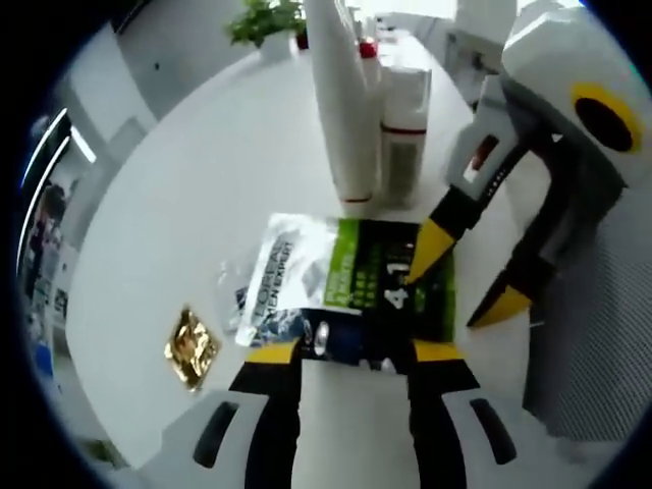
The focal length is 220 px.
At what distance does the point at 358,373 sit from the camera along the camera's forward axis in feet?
0.422

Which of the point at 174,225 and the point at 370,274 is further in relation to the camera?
the point at 174,225

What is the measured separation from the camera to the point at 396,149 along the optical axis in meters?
0.120

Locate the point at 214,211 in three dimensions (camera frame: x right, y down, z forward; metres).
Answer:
(-0.151, -0.045, 0.213)

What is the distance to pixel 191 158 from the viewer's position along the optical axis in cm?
28.8

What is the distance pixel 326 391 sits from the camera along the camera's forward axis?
0.412ft

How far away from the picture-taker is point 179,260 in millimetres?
191

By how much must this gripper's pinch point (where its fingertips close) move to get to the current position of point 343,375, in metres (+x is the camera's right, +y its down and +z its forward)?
(0.001, 0.034, 0.005)

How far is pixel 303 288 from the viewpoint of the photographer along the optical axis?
15.8 cm

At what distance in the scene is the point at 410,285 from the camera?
148 millimetres

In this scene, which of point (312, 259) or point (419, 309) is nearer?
point (419, 309)

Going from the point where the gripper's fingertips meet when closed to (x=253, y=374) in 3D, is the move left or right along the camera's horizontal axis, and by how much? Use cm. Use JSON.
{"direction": "left", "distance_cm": 3.5}

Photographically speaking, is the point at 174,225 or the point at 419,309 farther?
the point at 174,225

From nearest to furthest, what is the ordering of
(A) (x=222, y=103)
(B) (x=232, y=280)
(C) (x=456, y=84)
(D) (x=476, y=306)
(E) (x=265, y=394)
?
(E) (x=265, y=394) < (D) (x=476, y=306) < (B) (x=232, y=280) < (C) (x=456, y=84) < (A) (x=222, y=103)

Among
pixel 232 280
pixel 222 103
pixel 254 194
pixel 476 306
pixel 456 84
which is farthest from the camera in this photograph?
pixel 222 103

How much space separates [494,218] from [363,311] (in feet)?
0.483

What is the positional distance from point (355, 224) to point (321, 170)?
0.262 ft

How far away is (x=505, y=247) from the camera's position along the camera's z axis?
15.3 cm

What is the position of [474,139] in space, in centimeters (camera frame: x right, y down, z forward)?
(6.0, -5.2, 7.8)

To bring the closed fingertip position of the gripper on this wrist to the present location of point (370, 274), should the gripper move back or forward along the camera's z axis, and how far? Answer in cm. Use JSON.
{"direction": "forward", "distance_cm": 3.1}

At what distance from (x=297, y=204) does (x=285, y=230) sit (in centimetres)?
3.0

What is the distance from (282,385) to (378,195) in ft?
0.453

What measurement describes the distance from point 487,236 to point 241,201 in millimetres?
245

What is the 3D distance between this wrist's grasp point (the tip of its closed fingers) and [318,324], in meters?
0.026

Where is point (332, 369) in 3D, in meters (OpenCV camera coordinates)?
(-0.009, 0.081, 0.132)

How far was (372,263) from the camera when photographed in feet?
0.522

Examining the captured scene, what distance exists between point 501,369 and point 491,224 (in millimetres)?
125
